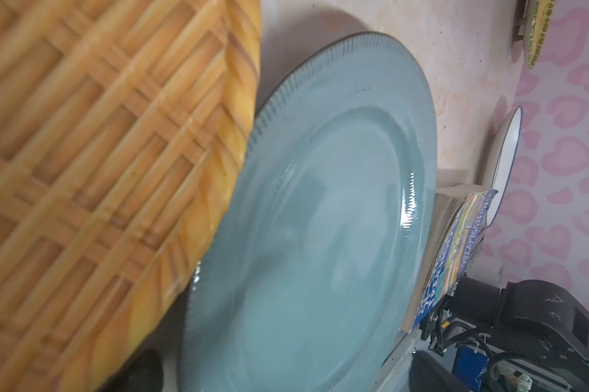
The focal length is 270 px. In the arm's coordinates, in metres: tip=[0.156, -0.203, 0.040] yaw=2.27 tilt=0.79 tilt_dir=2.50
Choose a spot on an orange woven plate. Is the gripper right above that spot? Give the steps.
Orange woven plate: pixel (56, 162)
Going straight down, the gripper lands at: (242, 334)
Gap right in the picture ≈ -0.046 m
Gap up in the picture ≈ 0.069 m
Picture right, in the arm's axes = (cos(yaw), sin(yaw)) = (cos(2.27), sin(2.27)) = (-0.644, 0.765)
Picture up, in the arm's axes = (-sin(yaw), cos(yaw)) = (-0.765, -0.644)
Move = gap right × picture right + gap up × picture up = -0.046 × (-0.644, 0.765) + 0.069 × (-0.765, -0.644) = (-0.023, -0.080) m
Goal = tip + move = (0.156, -0.203) + (-0.023, -0.080) = (0.133, -0.283) m
Length of the move = √((-0.023)² + (-0.080)²) = 0.083 m
Lined up (within 0.02 m)? 0.083 ≥ 0.02, so no
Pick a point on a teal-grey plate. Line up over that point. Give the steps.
Teal-grey plate: pixel (324, 244)
Going straight down, the gripper lands at: (242, 334)
Gap right in the picture ≈ 0.054 m
Gap up in the picture ≈ 0.021 m
Picture right, in the arm's axes = (cos(yaw), sin(yaw)) = (cos(2.27), sin(2.27)) = (-0.644, 0.765)
Picture up, in the arm's axes = (-sin(yaw), cos(yaw)) = (-0.765, -0.644)
Move = gap right × picture right + gap up × picture up = 0.054 × (-0.644, 0.765) + 0.021 × (-0.765, -0.644) = (-0.051, 0.028) m
Goal = tip + move = (0.156, -0.203) + (-0.051, 0.028) = (0.105, -0.175) m
Length of the move = √((-0.051)² + 0.028²) = 0.058 m
Lined up before the move (within 0.02 m)? 0.058 ≥ 0.02, so no
